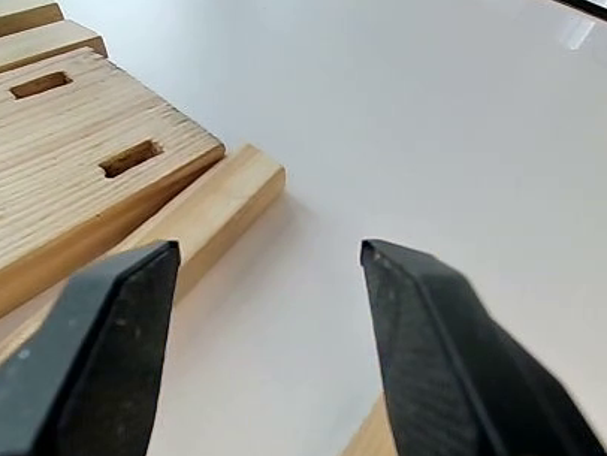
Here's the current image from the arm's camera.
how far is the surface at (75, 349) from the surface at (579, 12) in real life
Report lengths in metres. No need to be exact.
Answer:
As the crow flies, the surface at (579, 12) to the surface at (75, 349) is 0.69m.
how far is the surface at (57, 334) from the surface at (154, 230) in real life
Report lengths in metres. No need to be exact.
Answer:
As the crow flies, the surface at (154, 230) to the surface at (57, 334) is 0.16m.
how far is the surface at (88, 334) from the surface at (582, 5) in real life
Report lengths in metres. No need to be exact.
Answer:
As the crow flies, the surface at (582, 5) to the surface at (88, 334) is 0.71m.
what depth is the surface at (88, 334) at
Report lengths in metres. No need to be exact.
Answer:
The surface at (88, 334) appears at a camera distance of 0.06m.
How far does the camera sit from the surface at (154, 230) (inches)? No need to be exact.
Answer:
From the lens, the surface at (154, 230) is about 8in away.
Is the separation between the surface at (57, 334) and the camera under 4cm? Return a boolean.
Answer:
False
